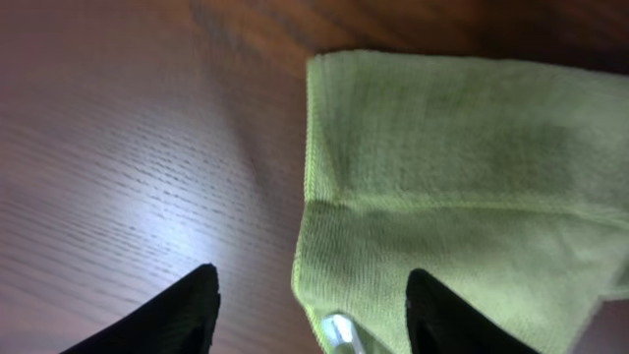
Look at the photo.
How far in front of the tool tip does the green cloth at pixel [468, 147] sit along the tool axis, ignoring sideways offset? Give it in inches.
Estimated 2.9 in.
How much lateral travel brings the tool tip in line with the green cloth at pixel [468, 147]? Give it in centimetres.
Around 7.6 cm to the right.
